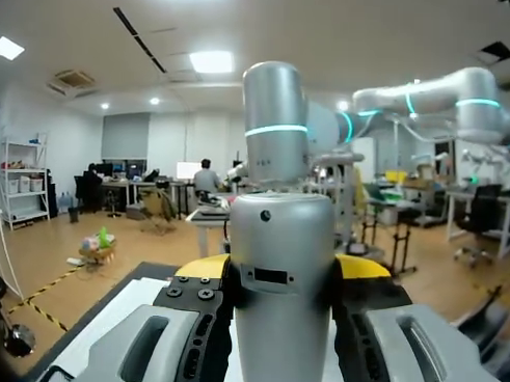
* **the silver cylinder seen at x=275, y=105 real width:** 9.4cm
